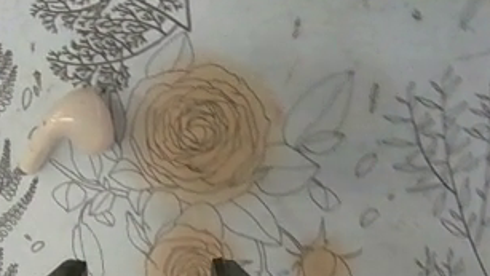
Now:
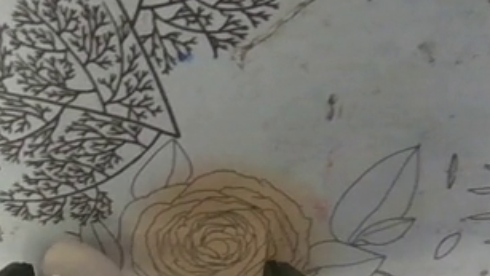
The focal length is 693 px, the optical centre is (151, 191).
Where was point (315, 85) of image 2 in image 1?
[288, 8]
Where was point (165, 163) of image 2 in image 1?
[175, 50]
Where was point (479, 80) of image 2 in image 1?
[396, 27]
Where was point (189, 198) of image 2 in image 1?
[186, 84]
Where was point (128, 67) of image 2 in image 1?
out of view
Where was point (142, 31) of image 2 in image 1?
out of view
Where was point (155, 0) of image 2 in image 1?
out of view
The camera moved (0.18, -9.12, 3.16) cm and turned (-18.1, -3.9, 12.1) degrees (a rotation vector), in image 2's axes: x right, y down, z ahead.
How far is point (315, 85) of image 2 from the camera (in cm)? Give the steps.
In image 1: (288, 8)
Lens distortion: small
Corrected for the turn = (288, 8) rotated by (18.1, 3.9, -12.1) degrees = (289, -298)
Disparity in y = -298 - 85 = -383 px
Pixels from centre = -298 - 191 = -489 px
Depth = (focal length · move down - pixels from centre · move ahead) / disparity = (693 · (-9.12) - (-489) · 3.16) / (-383) = (-6320.16 - (-1545.24)) / (-383) = -4774.92 / (-383) = 12.5 cm
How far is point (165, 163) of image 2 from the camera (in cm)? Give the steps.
In image 1: (175, 50)
Lens distortion: small
Corrected for the turn = (175, 50) rotated by (18.1, 3.9, -12.1) degrees = (169, -210)
Disparity in y = -210 - 163 = -373 px
Pixels from centre = -210 - 191 = -401 px
Depth = (focal length · move down - pixels from centre · move ahead) / disparity = (693 · (-9.12) - (-401) · 3.16) / (-373) = (-6320.16 - (-1267.16)) / (-373) = -5053 / (-373) = 13.5 cm
